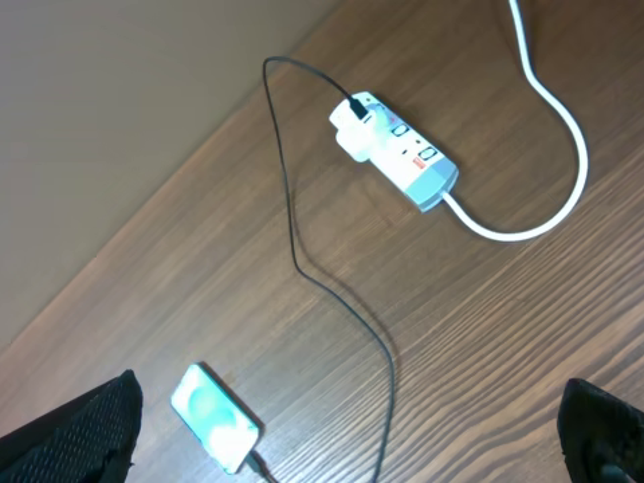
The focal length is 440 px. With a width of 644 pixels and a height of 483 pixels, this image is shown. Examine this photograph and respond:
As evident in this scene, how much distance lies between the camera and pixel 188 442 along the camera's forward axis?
58.4cm

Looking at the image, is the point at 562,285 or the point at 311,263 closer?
the point at 562,285

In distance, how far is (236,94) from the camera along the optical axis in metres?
0.744

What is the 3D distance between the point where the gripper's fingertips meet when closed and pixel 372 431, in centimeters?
41.3

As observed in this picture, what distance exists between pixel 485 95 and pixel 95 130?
1.826 feet

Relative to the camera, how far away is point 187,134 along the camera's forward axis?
749mm

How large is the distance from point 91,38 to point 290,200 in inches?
13.02

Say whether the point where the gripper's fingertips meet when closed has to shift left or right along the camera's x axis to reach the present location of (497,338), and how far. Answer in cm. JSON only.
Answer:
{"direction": "right", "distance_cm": 17.4}

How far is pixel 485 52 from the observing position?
1.791 feet

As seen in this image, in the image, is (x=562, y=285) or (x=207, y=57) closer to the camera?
(x=562, y=285)

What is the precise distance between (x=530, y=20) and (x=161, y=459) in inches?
29.44

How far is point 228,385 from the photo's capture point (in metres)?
0.581

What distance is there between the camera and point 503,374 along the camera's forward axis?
42.1 cm

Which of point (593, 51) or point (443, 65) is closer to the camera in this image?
point (593, 51)

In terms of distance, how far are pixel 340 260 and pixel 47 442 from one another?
19.34 inches

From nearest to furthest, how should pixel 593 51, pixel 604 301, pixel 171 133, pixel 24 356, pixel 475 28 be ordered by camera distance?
pixel 604 301 < pixel 593 51 < pixel 475 28 < pixel 171 133 < pixel 24 356

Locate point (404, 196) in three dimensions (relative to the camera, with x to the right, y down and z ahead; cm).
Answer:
(10.4, -5.6, 53.8)

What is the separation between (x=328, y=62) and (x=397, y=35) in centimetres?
11.6

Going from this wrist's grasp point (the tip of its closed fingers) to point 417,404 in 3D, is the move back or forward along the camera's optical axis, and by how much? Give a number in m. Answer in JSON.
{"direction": "forward", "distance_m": 0.359}

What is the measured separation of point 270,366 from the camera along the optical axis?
0.558 m

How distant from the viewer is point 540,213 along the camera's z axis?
0.450 meters

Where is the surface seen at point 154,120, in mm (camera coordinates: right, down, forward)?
(-263, -192, 703)

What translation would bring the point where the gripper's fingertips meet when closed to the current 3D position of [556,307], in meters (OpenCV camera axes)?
(0.226, 0.031, 0.321)

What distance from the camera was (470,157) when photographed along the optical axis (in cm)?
51.1

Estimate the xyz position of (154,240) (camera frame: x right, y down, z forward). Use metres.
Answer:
(-0.278, -0.001, 0.748)

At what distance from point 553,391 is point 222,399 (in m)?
0.393

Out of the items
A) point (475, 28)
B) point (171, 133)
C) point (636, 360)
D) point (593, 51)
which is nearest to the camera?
point (636, 360)
